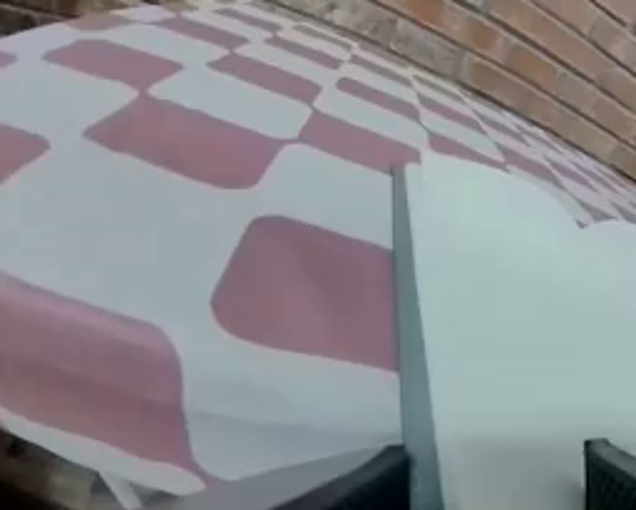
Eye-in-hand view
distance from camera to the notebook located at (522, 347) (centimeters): 11
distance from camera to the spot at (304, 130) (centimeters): 24
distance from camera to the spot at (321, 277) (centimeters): 14
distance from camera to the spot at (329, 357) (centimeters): 11
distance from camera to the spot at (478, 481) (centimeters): 8
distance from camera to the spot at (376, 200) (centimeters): 19
